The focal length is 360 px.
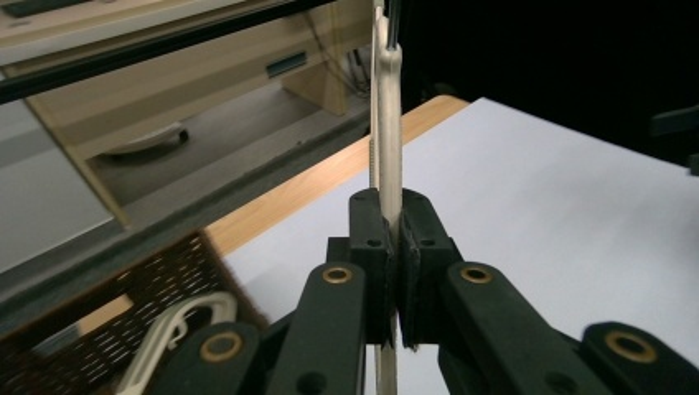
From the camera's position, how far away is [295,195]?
24.00 inches

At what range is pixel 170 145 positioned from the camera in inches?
73.68

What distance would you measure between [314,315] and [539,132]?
2.313 ft

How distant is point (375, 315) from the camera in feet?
0.27

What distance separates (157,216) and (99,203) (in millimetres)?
211

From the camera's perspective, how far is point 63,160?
3.885ft

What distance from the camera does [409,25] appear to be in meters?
1.49

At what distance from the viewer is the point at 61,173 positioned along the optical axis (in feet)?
3.92

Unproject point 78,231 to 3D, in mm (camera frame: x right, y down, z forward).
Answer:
(-1013, 126, 1322)

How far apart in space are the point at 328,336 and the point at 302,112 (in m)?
2.03

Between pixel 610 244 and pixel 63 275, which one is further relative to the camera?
pixel 63 275

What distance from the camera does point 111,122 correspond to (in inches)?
49.76

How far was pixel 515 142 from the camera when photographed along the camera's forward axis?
0.64 metres

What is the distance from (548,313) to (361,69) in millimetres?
1969

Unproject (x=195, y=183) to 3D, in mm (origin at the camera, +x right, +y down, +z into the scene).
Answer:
(-702, -64, 1621)

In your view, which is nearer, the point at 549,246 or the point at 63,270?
the point at 549,246

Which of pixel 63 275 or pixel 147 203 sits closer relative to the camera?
pixel 63 275
